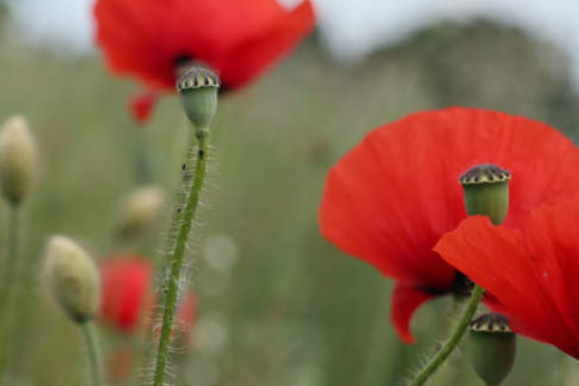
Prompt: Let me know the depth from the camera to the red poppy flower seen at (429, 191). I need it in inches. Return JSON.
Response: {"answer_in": 11.1}

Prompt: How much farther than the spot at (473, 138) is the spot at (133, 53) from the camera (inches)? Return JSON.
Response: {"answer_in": 3.3}

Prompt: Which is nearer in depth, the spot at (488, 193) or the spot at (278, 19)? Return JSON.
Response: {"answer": "spot at (488, 193)"}

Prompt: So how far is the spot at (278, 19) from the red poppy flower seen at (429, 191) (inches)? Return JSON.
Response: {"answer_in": 4.5}

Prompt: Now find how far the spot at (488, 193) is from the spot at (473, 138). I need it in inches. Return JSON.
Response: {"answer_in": 1.3}

